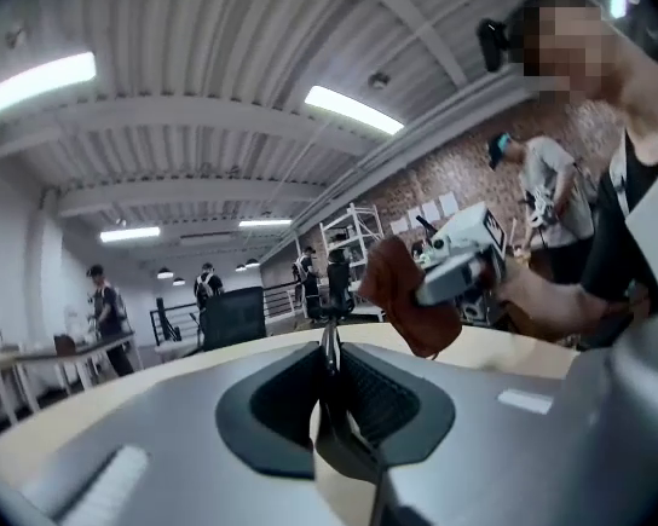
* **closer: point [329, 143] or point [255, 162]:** Point [329, 143]
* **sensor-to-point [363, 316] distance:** 3.27 m
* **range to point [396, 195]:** 2.82 m
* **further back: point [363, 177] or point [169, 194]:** Point [363, 177]
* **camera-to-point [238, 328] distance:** 1.12 m
